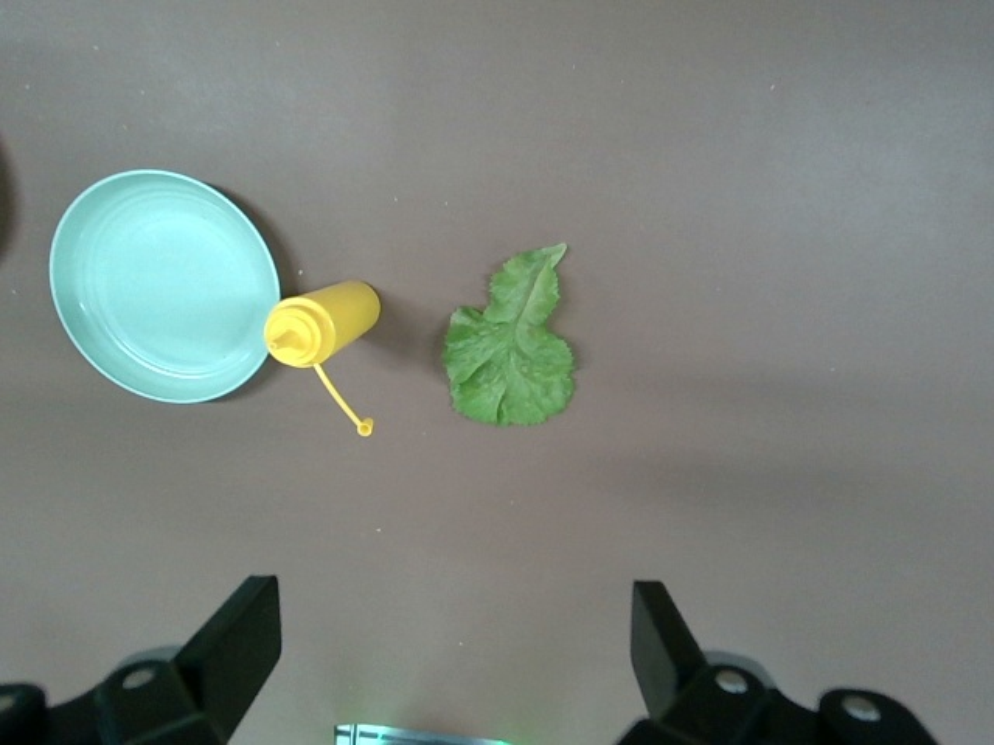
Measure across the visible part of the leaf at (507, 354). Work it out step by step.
Actual size ≈ 14.2 cm
Edges: (502, 268), (512, 424)
Size in pixels = √((512 − 502)² + (424 − 268)²) = 156 px
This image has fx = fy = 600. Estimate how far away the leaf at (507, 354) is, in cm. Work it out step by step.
Distance = focal length × actual size / size in pixels = 600 × 14.2 / 156 = 54.6 cm
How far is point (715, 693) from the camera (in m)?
0.10
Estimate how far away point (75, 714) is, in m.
0.10
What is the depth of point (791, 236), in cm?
50.1
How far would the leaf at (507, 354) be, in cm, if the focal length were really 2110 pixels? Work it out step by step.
Distance = focal length × actual size / size in pixels = 2110 × 14.2 / 156 = 192.1 cm
